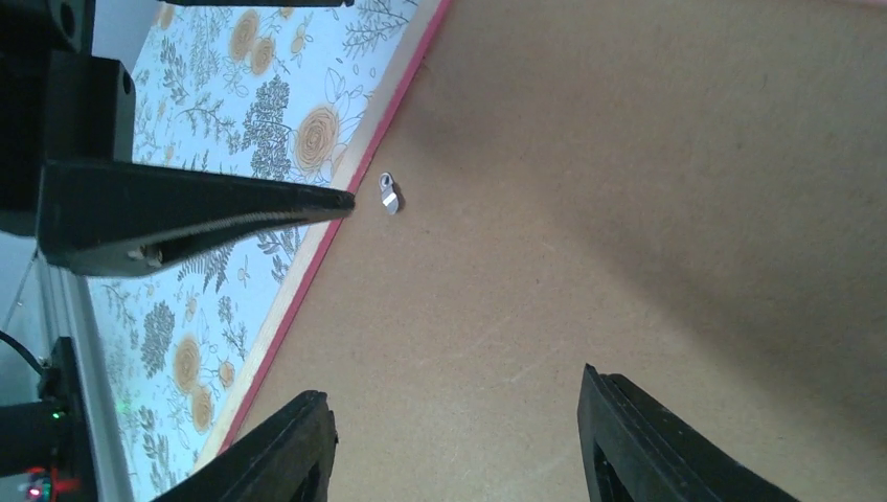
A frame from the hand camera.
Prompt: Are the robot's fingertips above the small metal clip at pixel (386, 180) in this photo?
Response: no

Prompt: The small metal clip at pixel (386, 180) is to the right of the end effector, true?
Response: no

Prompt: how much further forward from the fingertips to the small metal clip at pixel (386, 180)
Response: 5.1 inches

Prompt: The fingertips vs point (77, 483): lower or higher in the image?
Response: higher

